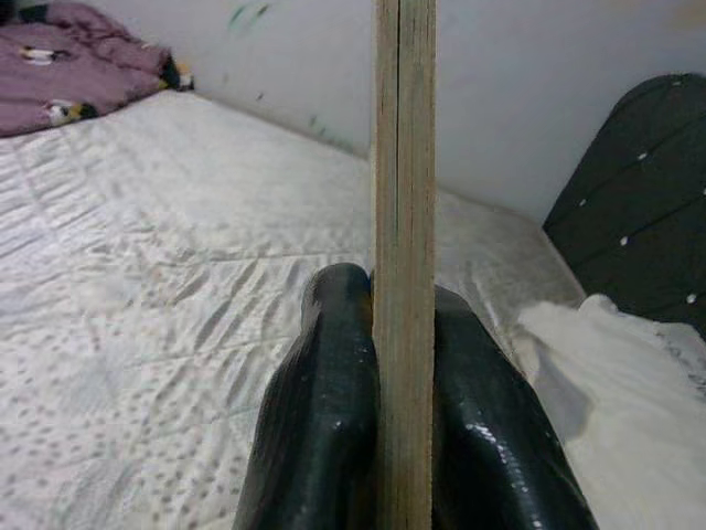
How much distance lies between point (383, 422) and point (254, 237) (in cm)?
81.6

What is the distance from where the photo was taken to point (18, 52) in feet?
3.710

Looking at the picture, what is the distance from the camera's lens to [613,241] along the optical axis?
113.4 centimetres

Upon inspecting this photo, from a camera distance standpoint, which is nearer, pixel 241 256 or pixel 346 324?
pixel 346 324

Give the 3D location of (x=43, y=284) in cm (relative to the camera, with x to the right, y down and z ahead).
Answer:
(-40.7, 2.7, 58.2)

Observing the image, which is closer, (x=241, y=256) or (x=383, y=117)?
(x=383, y=117)

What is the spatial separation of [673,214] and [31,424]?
1.167 metres

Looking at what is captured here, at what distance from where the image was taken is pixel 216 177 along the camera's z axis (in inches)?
39.80

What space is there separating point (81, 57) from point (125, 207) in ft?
2.451

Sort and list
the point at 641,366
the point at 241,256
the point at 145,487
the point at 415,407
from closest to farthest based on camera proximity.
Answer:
the point at 415,407 < the point at 145,487 < the point at 641,366 < the point at 241,256

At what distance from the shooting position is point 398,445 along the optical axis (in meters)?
0.063

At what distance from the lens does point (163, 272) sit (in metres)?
0.682

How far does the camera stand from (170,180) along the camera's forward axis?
929 mm

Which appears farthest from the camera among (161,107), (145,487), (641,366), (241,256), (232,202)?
(161,107)

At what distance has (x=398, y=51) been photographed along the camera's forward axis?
0.225ft

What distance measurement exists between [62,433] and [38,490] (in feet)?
0.185

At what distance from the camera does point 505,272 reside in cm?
113.2

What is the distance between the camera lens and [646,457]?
503mm

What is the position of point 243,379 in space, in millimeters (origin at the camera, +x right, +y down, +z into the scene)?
(-143, 145, 564)

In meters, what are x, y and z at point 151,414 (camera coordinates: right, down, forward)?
(-0.221, 0.162, 0.482)

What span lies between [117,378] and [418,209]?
53.9 centimetres

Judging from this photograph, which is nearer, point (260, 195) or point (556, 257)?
point (260, 195)

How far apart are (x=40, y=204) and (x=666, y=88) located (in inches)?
56.34
